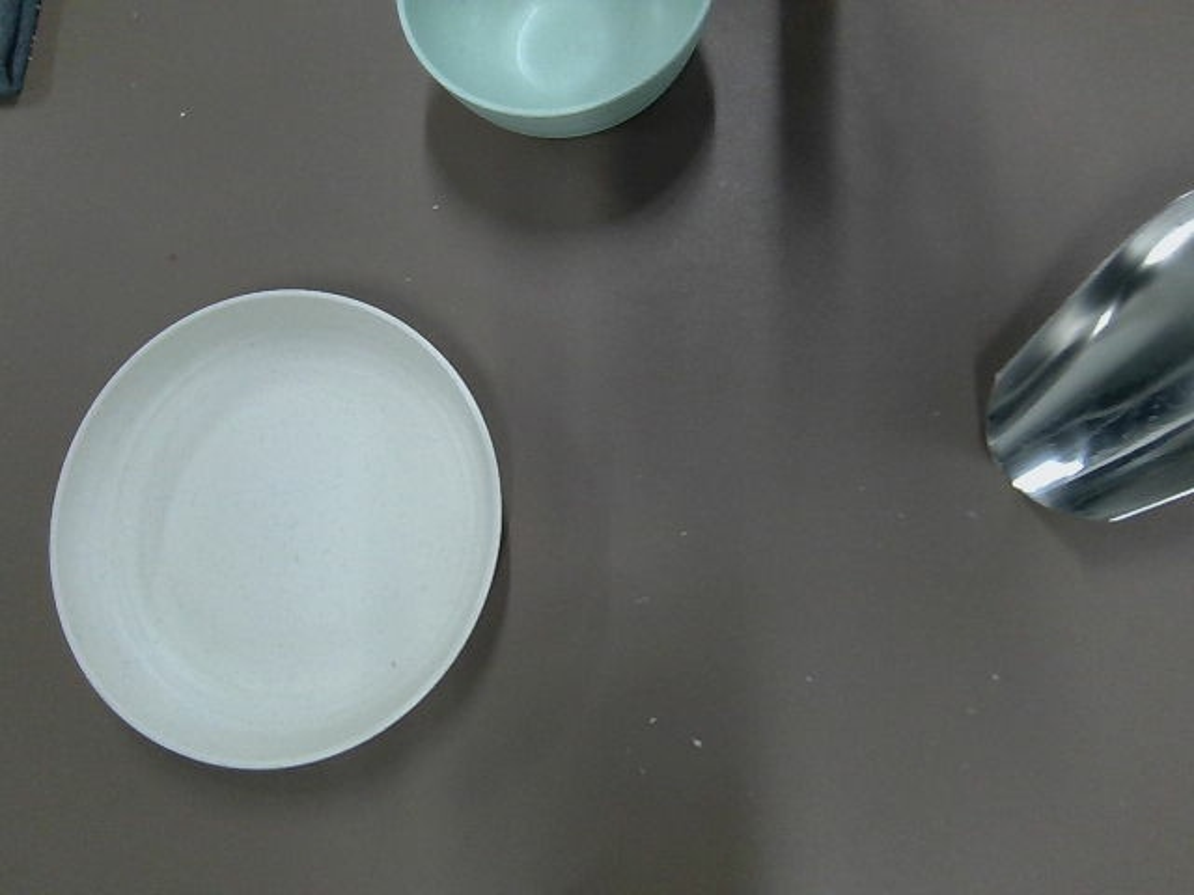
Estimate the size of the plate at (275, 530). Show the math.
Physical span ~ 20.1 cm
Edges: (166, 747), (383, 312)
Apparent span = sqrt((383 - 166)**2 + (747 - 312)**2) = 486 px
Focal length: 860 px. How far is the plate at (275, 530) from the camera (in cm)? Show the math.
Depth = focal length * physical span / apparent span = 860 * 20.1 / 486 = 35.6 cm
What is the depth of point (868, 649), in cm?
34.1
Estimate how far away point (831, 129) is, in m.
0.380
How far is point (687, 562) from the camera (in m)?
0.357
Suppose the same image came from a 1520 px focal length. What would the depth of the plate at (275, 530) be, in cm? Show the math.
Depth = focal length * physical span / apparent span = 1520 * 20.1 / 486 = 62.9 cm
